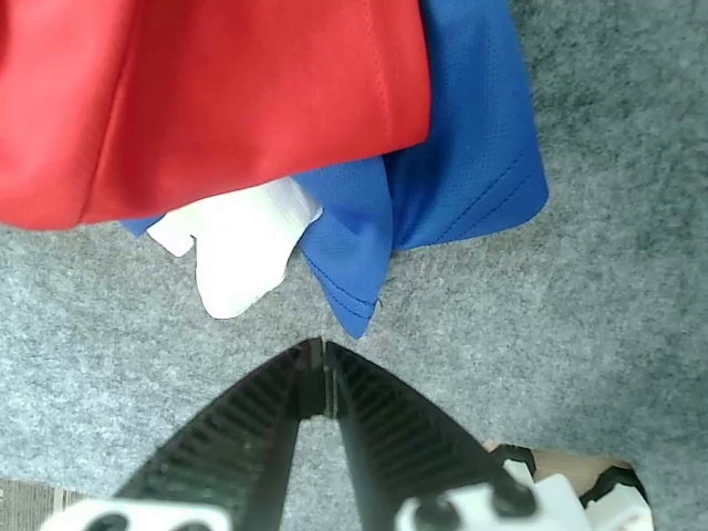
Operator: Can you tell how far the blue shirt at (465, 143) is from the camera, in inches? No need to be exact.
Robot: 6 inches
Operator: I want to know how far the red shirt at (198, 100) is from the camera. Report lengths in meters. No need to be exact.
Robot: 0.11 meters
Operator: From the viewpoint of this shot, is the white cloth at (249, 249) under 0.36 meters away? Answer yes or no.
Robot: yes
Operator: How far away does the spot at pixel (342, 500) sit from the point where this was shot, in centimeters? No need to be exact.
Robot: 26 centimeters
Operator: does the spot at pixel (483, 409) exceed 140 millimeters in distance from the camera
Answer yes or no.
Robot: yes
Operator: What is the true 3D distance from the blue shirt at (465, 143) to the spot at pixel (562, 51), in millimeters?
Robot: 62 millimeters
